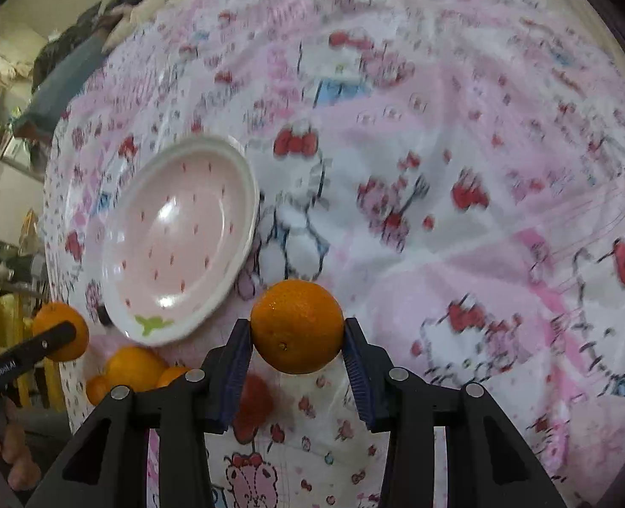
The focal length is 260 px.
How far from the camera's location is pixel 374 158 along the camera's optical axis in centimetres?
17.4

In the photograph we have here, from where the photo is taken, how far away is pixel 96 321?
8.73 inches

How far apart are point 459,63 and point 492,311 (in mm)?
211

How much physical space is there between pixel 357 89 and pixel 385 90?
2.5 cm

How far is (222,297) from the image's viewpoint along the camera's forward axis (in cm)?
16.0

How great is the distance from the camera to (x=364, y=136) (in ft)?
0.588

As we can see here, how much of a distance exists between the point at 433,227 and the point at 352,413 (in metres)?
0.128

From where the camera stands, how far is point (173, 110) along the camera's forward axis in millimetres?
267

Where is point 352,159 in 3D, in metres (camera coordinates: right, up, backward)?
(0.029, 0.068, -0.178)

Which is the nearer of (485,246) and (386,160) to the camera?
(485,246)

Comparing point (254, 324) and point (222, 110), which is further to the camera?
point (222, 110)

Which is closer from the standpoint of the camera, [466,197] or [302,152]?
[466,197]

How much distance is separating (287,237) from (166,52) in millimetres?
463

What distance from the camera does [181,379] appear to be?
0.235 feet

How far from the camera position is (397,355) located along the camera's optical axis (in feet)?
0.448

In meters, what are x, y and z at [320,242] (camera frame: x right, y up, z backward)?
(0.006, 0.008, -0.171)

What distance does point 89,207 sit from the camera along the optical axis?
27.0 centimetres

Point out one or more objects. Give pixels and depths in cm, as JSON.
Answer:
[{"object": "smaller orange mandarin", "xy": [296, 325], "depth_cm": 10.5}]
